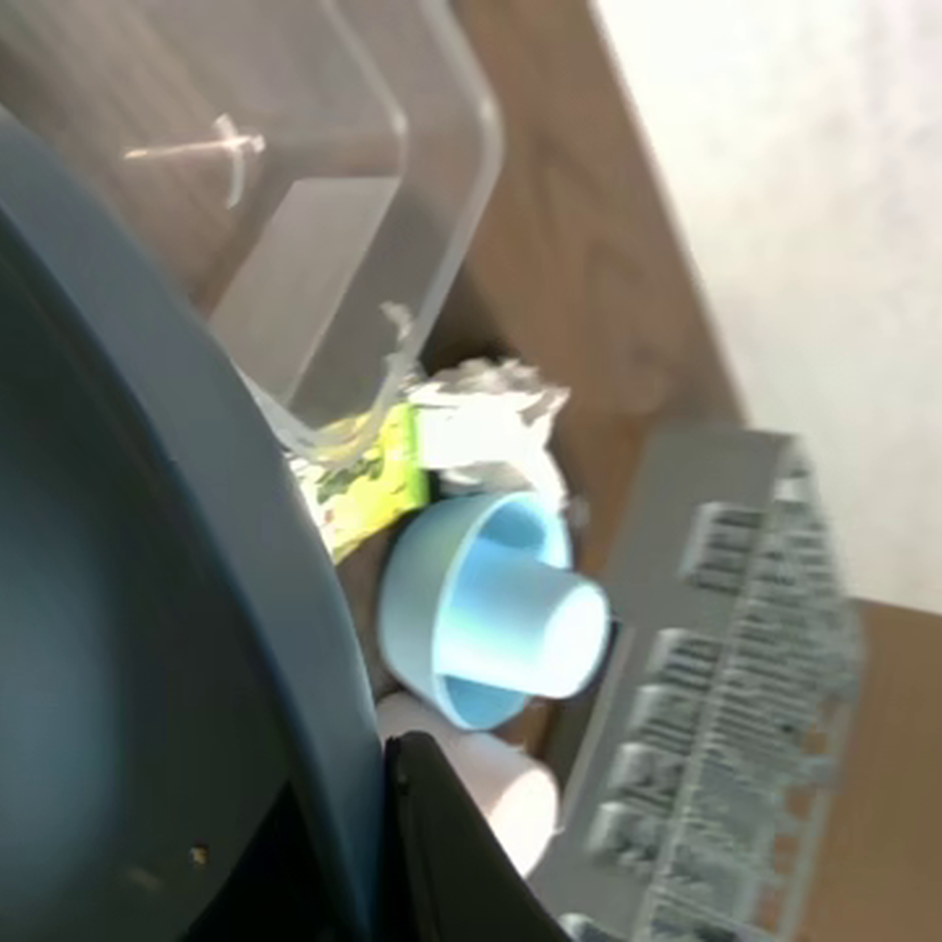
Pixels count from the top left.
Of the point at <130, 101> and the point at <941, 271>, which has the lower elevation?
point at <130, 101>
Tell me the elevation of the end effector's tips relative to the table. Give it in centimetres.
20
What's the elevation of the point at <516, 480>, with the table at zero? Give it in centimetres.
4
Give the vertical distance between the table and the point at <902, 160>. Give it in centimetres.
15
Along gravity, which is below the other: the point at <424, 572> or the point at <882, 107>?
point at <424, 572>
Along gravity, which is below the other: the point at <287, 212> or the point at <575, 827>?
point at <287, 212>
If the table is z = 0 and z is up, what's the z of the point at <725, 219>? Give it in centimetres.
4
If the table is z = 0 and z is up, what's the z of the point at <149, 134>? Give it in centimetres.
0
